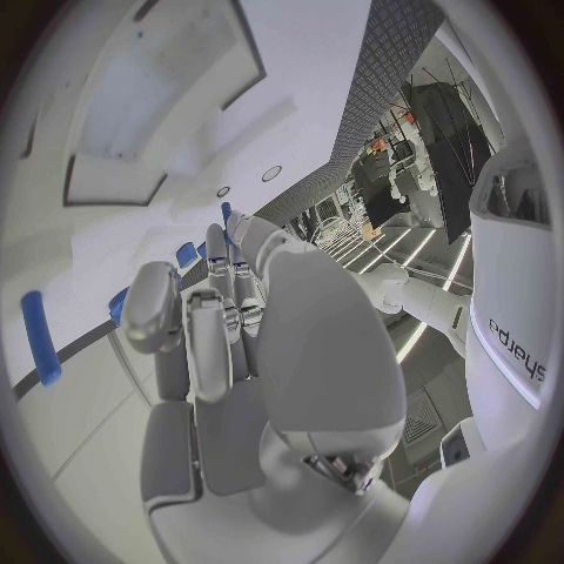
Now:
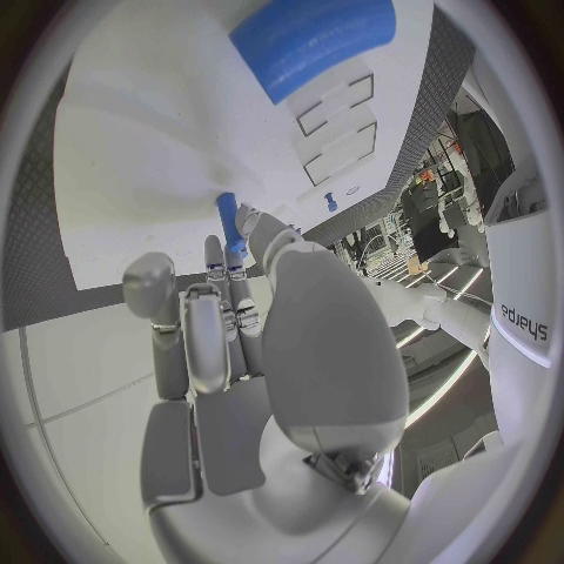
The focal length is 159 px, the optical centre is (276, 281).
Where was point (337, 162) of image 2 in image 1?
[170, 140]
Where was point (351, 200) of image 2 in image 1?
[279, 185]
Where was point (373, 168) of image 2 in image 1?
[302, 133]
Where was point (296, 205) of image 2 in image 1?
[174, 222]
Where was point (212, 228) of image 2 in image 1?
[68, 301]
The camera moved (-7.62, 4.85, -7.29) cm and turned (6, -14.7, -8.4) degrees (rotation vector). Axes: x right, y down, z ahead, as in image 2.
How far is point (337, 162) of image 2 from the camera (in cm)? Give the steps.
Match in image 1: (170, 140)
Lens distortion: too large to triangulate
Estimated depth ≈ 12.4 cm
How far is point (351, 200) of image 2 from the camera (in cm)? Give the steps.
Match in image 1: (279, 185)
Lens distortion: too large to triangulate
Estimated depth ≈ 26.8 cm
